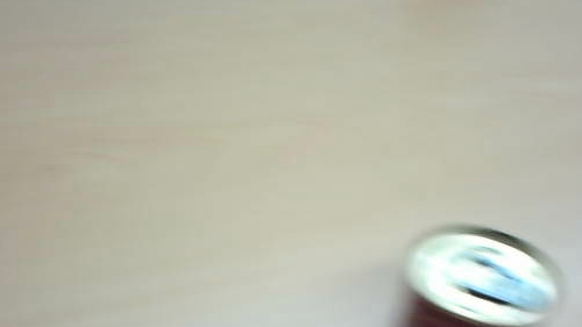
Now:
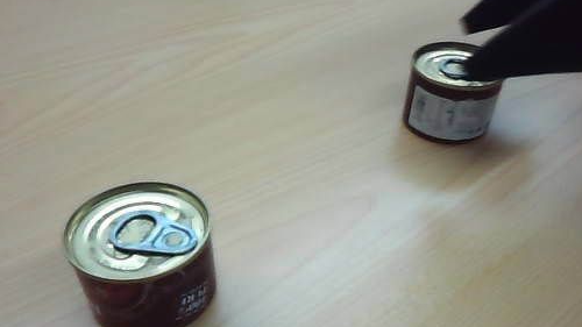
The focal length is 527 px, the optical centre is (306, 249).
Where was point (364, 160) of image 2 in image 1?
out of view
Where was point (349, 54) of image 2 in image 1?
out of view
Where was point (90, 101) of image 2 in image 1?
[387, 132]
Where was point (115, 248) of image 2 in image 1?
[461, 287]
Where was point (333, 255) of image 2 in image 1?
out of view
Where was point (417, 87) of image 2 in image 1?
out of view
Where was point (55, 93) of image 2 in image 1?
[357, 119]
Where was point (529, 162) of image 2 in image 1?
out of view
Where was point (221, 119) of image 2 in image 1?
[515, 171]
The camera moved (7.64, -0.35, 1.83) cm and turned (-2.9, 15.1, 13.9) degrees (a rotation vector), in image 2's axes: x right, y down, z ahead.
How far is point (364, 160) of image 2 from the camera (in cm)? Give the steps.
Match in image 1: out of view, so can't triangulate
Estimated depth ≈ 30.4 cm
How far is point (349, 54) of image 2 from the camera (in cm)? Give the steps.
Match in image 1: out of view, so can't triangulate
Estimated depth ≈ 39.8 cm
